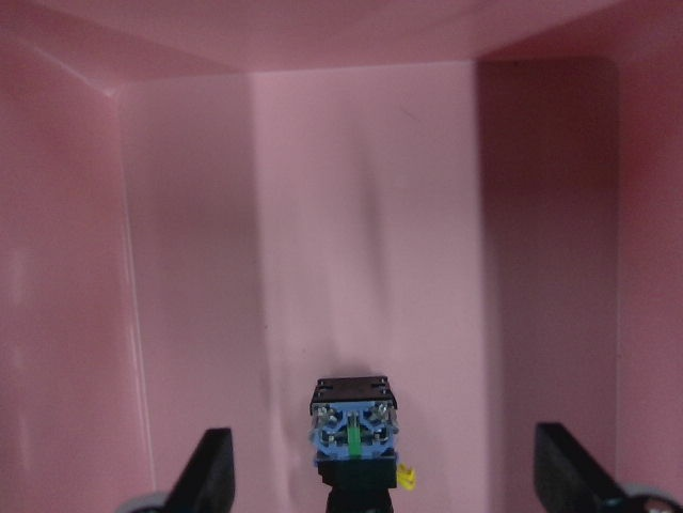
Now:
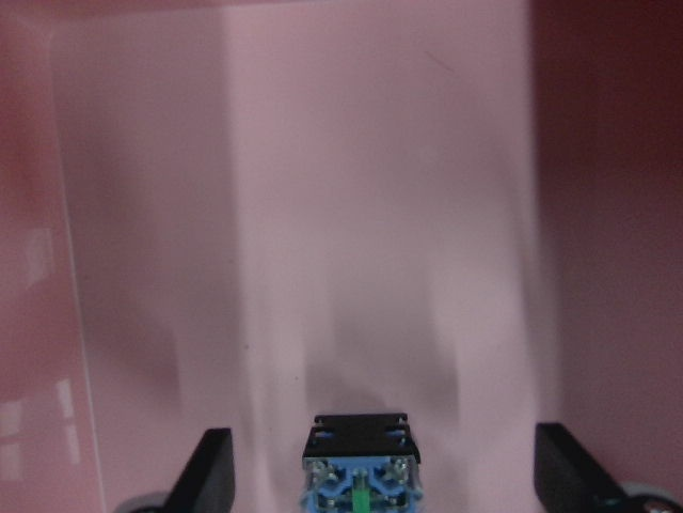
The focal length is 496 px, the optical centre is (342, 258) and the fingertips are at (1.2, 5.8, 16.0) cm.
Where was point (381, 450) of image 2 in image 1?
[368, 397]
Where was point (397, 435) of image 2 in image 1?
[380, 389]
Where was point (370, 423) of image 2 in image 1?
[360, 382]
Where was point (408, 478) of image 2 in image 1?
[388, 418]
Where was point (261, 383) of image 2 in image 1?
[277, 354]
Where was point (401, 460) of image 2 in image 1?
[383, 404]
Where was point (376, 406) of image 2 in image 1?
[364, 372]
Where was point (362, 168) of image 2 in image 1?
[352, 192]
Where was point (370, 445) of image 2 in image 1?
[360, 394]
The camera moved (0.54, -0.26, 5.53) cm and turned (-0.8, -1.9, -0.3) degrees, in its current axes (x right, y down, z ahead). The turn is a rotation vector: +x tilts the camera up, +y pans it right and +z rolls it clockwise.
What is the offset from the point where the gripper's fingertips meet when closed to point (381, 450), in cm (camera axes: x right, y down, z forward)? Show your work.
Same point in image 1: (368, 397)
Lens distortion: small
With the camera's turn undone = (368, 397) rotated by (0.8, 1.9, 0.3) degrees = (384, 390)
Shift in y = 390 - 450 = -60 px
Pixels from centre = 390 - 258 = 132 px
Depth = (focal length · move down - pixels from centre · move ahead) / shift = (496 · (-0.26) - 132 · 5.53) / (-60) = (-128.96 - 729.96) / (-60) = -858.92 / (-60) = 14.3 cm
Right of the camera = (x - centre x) · depth / focal length = (381 - 342) · 14.3 / 496 = 1.1 cm
Down from the camera = (y - centre y) · depth / focal length = (450 - 258) · 14.3 / 496 = 5.5 cm
From the fingertips = (right, down, depth) - fingertips = (1.1, 5.5, 14.3) - (1.2, 5.8, 16.0) = (-0.1, -0.3, -1.7) cm
Would the fingertips close on that exact spot? yes
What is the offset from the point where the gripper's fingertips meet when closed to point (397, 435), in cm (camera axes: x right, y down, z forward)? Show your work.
Same point in image 1: (380, 389)
Lens distortion: small
With the camera's turn undone = (380, 389) rotated by (0.8, 1.9, 0.3) degrees = (396, 382)
Shift in y = 382 - 435 = -53 px
Pixels from centre = 382 - 258 = 124 px
Depth = (focal length · move down - pixels from centre · move ahead) / shift = (496 · (-0.26) - 124 · 5.53) / (-53) = (-128.96 - 685.72) / (-53) = -814.68 / (-53) = 15.4 cm
Right of the camera = (x - centre x) · depth / focal length = (397 - 342) · 15.4 / 496 = 1.7 cm
Down from the camera = (y - centre y) · depth / focal length = (435 - 258) · 15.4 / 496 = 5.5 cm
From the fingertips = (right, down, depth) - fingertips = (1.7, 5.5, 15.4) - (1.2, 5.8, 16.0) = (0.5, -0.3, -0.6) cm
Would the fingertips close on that exact spot? yes
